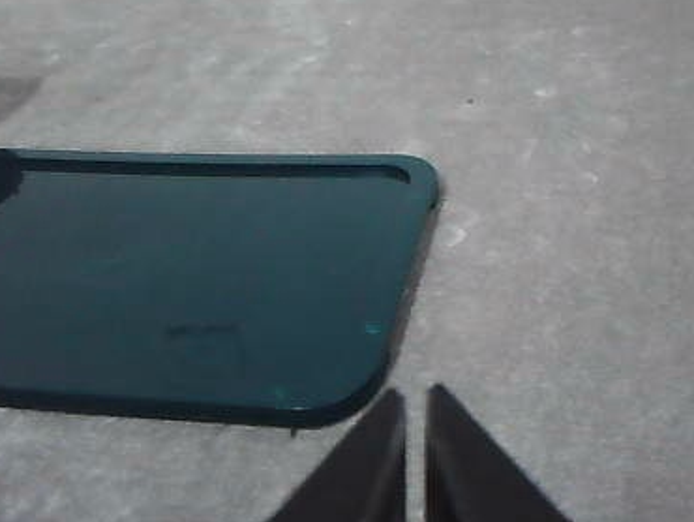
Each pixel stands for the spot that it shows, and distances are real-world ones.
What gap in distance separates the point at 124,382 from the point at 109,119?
23.3 cm

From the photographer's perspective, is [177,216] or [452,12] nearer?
[177,216]

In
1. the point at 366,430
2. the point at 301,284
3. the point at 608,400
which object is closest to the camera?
the point at 366,430

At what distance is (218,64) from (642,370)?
0.353m

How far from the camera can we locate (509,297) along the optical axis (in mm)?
320

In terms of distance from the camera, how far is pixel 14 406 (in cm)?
31.2

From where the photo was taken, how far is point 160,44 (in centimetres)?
58.1

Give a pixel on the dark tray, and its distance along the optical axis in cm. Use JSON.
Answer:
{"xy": [134, 280], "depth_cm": 35.7}

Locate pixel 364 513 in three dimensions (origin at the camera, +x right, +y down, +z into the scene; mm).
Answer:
(2, 26, 88)

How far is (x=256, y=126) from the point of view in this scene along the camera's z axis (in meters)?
0.462

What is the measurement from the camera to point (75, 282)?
36.1cm

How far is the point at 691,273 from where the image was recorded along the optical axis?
316 millimetres

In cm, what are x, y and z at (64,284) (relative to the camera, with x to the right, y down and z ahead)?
(-11.6, 0.9, 36.1)

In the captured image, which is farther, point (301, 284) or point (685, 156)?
point (685, 156)

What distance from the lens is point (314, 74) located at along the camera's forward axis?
50.9 centimetres

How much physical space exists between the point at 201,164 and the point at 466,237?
14.6 centimetres

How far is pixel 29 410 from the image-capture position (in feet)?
1.014

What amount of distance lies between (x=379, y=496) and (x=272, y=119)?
39.3 cm
